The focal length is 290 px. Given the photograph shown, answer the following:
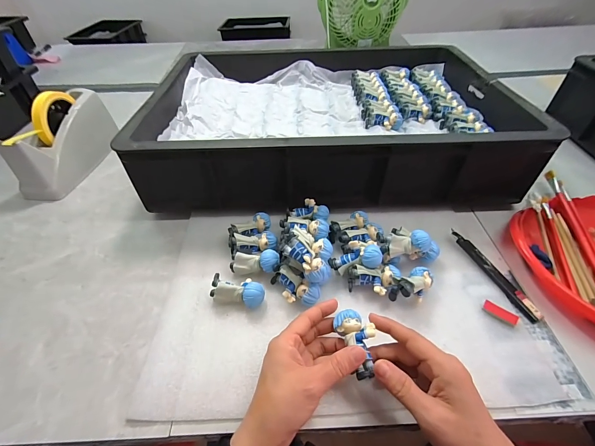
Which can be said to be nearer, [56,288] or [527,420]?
[527,420]

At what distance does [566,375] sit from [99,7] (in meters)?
2.777

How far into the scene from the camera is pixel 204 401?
280mm

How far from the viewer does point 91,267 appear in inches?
15.56

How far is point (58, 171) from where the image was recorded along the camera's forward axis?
486 millimetres

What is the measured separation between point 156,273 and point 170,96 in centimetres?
32.3

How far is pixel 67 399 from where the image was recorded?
0.289 meters

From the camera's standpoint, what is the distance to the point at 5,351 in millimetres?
322

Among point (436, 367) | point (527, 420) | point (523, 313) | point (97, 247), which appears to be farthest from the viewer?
point (97, 247)

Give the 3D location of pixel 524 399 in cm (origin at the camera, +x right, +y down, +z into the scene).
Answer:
(21.4, 16.7, 27.6)

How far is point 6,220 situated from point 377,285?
1.877 ft

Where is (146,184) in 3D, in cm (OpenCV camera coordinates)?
(-21.5, -5.4, 41.6)

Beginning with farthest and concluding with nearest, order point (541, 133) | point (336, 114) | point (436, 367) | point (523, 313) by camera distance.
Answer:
point (336, 114) → point (541, 133) → point (523, 313) → point (436, 367)

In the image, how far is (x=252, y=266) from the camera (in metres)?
0.366

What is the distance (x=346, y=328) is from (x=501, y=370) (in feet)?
0.543

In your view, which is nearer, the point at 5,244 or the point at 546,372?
the point at 546,372

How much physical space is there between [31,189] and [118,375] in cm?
37.3

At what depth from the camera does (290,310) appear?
0.342 m

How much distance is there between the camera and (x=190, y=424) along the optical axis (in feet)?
0.893

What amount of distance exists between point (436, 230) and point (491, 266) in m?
0.081

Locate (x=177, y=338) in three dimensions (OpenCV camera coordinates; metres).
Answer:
(-0.132, 0.127, 0.323)

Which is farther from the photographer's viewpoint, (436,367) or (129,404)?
(129,404)

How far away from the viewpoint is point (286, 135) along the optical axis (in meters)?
0.500
